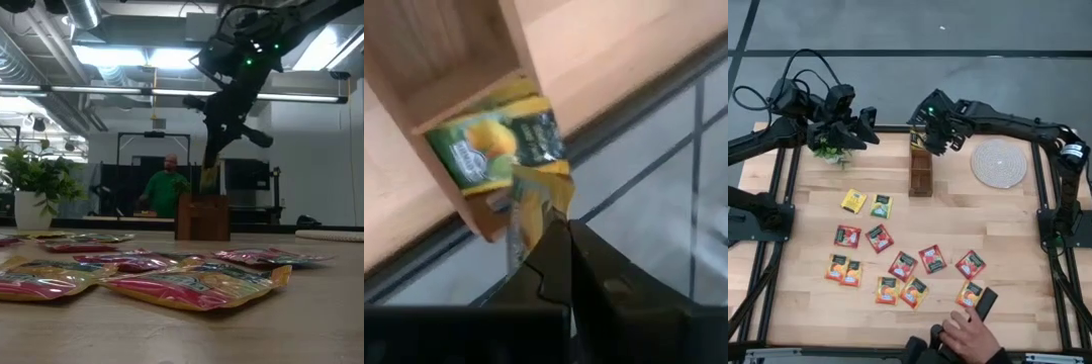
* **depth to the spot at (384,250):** 23.9 centimetres
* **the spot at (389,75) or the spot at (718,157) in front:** the spot at (389,75)
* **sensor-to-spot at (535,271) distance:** 6.9 centimetres
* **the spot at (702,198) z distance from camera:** 247.9 centimetres
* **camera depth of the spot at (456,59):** 19.5 centimetres
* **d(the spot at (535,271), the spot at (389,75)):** 15.8 centimetres
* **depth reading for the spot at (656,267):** 262.1 centimetres
